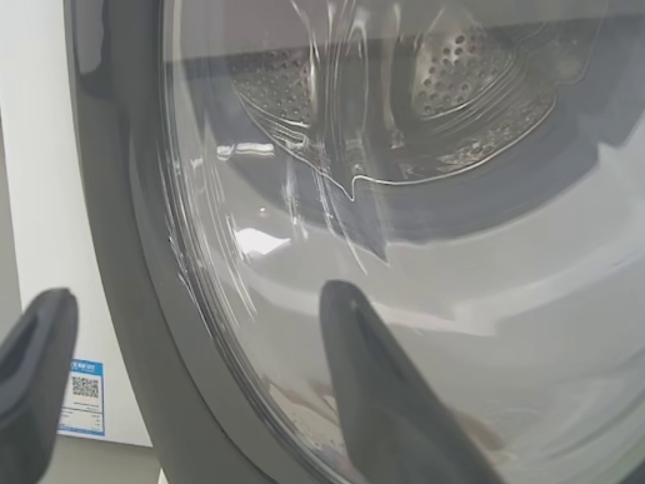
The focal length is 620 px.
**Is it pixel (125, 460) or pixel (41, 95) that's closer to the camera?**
Pixel (41, 95), by the look of it.

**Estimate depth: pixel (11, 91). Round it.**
41 cm from the camera.

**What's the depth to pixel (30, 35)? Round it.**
I'd estimate 39 cm.

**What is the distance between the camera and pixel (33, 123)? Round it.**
Its depth is about 42 cm.

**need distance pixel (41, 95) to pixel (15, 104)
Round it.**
Around 2 cm.

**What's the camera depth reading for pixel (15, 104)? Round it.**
About 41 cm from the camera.

